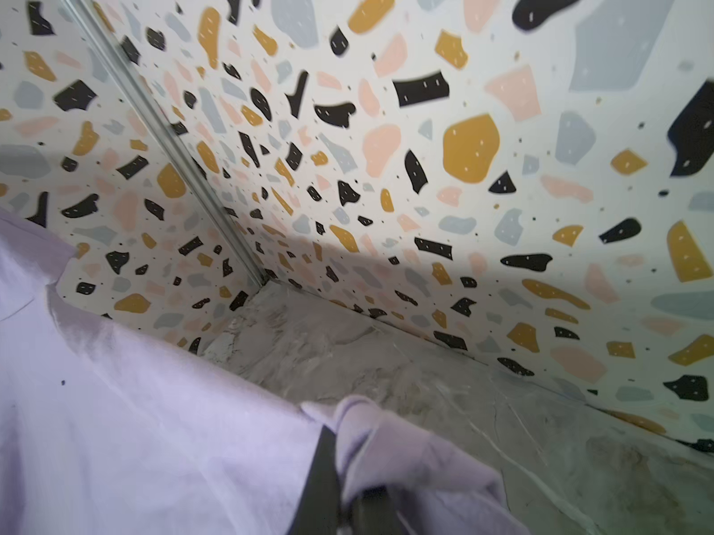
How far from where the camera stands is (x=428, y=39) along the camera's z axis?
246 mm

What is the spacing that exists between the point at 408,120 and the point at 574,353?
0.329 m

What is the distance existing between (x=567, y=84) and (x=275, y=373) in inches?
22.41

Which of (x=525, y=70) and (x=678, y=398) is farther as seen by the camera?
(x=678, y=398)

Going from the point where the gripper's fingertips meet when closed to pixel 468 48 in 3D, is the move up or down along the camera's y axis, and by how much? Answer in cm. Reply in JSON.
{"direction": "up", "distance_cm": 20.9}

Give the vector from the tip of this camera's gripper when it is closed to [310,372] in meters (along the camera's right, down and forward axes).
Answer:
(-0.082, 0.133, 0.463)

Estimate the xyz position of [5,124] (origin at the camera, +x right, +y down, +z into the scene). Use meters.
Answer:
(-0.531, -0.202, 0.426)

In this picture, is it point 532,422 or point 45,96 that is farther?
point 45,96

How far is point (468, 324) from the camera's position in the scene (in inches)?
18.27

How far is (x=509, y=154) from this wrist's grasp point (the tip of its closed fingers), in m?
0.267

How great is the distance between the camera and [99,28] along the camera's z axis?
1.510 feet

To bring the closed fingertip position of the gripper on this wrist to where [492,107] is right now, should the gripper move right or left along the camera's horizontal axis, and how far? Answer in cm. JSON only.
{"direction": "right", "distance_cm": 11.7}

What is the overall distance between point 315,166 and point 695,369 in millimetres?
462

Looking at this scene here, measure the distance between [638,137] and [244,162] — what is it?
0.499 meters

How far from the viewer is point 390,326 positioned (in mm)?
585

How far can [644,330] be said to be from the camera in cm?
30.9

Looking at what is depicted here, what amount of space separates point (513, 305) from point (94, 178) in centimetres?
70.8

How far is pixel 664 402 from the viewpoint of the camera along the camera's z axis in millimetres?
349

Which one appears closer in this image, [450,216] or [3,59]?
[450,216]

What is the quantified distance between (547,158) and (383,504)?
11.01 inches

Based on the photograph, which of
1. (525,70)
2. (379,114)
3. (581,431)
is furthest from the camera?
(581,431)

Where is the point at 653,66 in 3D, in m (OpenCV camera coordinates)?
(0.182, -0.116, 0.192)

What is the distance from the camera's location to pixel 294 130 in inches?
15.57

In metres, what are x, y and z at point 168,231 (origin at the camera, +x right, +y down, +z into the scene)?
(-0.407, -0.073, 0.629)

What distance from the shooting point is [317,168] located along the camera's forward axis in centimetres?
42.1

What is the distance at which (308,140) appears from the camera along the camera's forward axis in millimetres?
395

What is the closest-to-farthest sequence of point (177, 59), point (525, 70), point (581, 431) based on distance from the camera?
point (525, 70), point (581, 431), point (177, 59)
